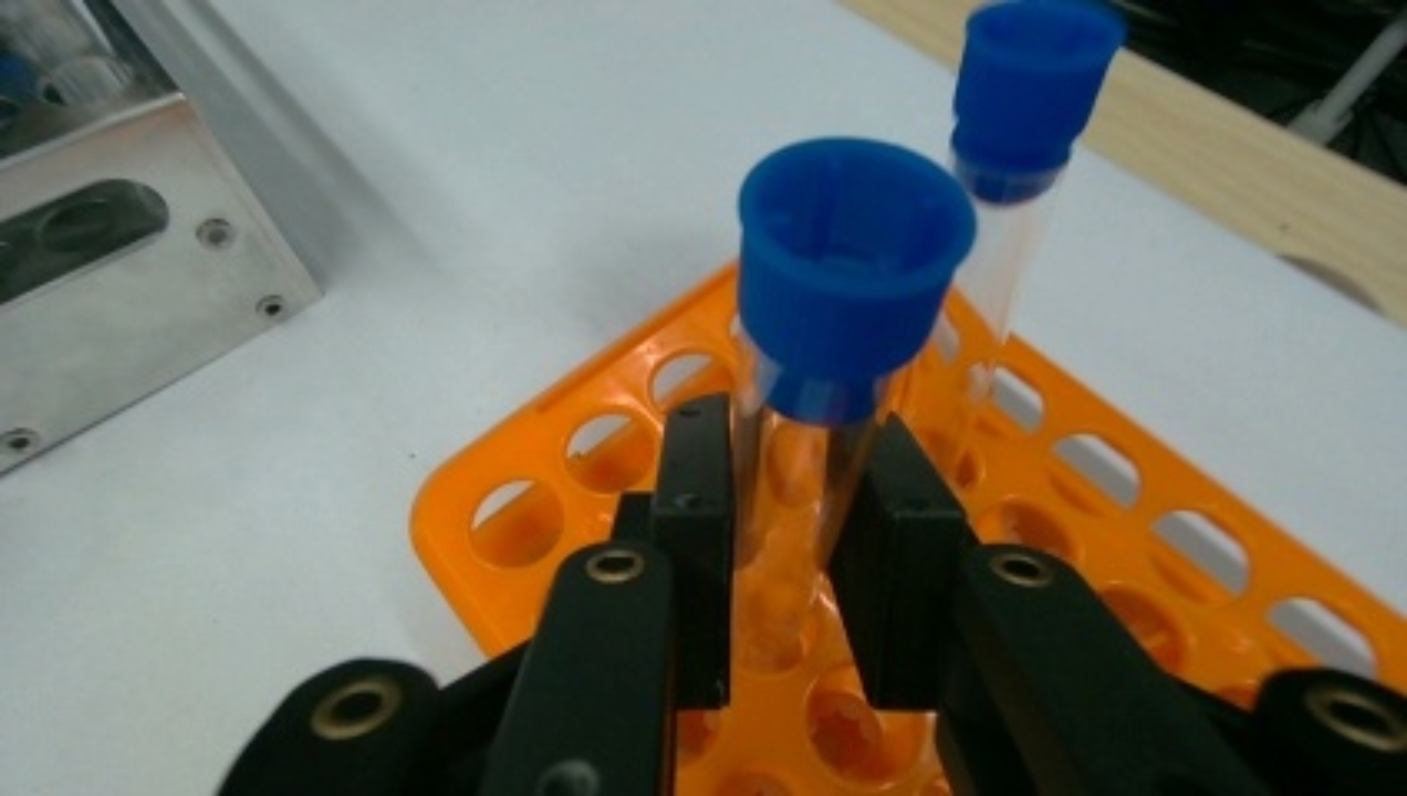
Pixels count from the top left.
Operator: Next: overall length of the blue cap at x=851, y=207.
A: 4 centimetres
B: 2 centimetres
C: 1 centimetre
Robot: B: 2 centimetres
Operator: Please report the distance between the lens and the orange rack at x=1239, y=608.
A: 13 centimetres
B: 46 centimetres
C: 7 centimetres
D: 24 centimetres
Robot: A: 13 centimetres
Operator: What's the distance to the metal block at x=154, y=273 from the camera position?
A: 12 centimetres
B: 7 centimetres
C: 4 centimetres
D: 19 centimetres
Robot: D: 19 centimetres
